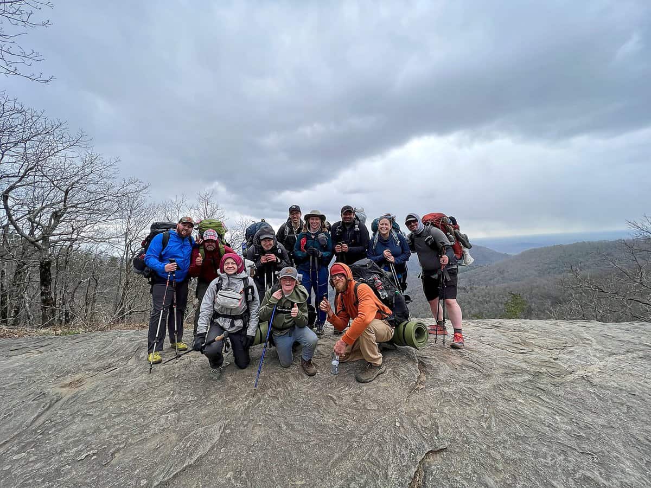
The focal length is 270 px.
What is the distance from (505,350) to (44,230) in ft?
53.4

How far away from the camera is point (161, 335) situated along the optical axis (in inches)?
213

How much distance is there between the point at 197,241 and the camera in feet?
18.6

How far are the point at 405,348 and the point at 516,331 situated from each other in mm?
4135

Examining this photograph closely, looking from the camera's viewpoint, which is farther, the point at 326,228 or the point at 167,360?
the point at 326,228

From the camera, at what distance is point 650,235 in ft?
57.5

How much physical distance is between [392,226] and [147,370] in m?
5.59

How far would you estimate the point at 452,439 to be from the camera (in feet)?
10.4

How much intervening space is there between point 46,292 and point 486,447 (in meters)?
16.4

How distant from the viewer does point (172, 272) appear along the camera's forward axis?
529 cm

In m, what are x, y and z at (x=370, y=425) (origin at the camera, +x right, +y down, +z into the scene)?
(0.56, 2.27, 3.42)

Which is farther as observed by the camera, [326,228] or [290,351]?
[326,228]

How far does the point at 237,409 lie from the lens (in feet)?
12.5

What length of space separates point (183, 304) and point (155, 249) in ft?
4.10

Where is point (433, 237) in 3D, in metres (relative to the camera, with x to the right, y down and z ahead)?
(2.24, -0.13, 5.68)

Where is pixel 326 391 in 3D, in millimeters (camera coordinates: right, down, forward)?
(12, 2240, 4152)

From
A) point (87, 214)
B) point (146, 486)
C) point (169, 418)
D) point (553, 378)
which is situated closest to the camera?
point (146, 486)

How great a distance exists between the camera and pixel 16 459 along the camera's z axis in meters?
3.09

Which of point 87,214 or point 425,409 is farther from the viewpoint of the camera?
point 87,214

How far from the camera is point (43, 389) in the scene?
4598 millimetres

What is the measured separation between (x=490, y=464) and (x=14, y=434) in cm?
575

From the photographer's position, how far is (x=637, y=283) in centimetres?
1909

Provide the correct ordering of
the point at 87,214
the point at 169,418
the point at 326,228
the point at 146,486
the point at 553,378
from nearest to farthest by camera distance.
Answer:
the point at 146,486 < the point at 169,418 < the point at 553,378 < the point at 326,228 < the point at 87,214
